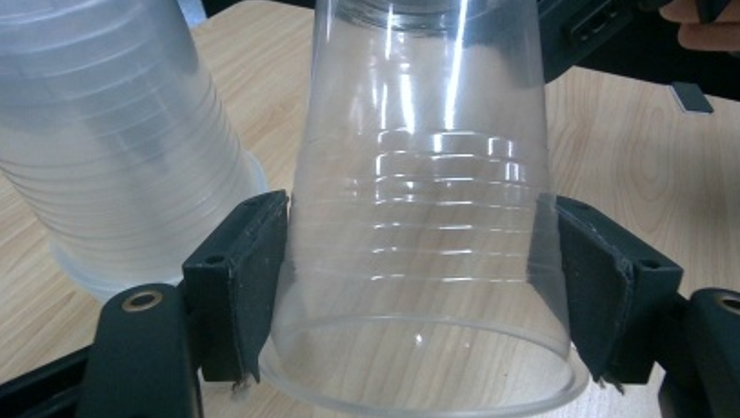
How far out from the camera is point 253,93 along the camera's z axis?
0.36 meters

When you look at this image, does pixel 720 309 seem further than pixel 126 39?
No

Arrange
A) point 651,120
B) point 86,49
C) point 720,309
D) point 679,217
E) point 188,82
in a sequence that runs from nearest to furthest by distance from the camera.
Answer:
point 720,309 → point 86,49 → point 188,82 → point 679,217 → point 651,120

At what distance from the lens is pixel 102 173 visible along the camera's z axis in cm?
9.6

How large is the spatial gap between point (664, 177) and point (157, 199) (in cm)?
32.0

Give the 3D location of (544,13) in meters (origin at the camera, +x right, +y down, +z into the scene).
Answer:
(0.055, -0.062, 0.123)

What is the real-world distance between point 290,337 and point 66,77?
7.2cm

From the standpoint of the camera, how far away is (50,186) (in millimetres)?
97

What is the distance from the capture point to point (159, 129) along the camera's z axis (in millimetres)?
99

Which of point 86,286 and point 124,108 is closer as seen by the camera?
point 124,108

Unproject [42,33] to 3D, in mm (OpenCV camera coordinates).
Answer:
(-64, -34, 78)

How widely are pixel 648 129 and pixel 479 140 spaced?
0.31 meters

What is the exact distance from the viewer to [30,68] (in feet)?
0.26

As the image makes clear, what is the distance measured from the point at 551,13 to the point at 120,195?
0.445ft

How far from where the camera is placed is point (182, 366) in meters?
0.05

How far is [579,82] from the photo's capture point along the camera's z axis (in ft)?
1.19

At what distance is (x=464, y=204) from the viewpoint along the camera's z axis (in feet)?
0.26

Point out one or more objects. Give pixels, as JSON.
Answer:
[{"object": "single clear plastic cup", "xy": [426, 242]}]
